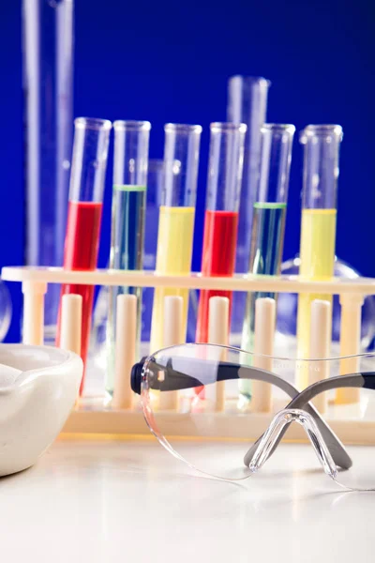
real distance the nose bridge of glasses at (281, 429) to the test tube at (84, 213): 15.4 centimetres.
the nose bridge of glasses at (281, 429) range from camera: 58.6 centimetres.
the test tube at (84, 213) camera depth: 64.3 centimetres.
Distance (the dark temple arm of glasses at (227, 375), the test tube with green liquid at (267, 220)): 9.4 centimetres.
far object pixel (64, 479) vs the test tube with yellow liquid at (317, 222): The test tube with yellow liquid at (317, 222).
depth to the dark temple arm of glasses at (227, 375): 60.5 centimetres.
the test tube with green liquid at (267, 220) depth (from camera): 65.2 centimetres.
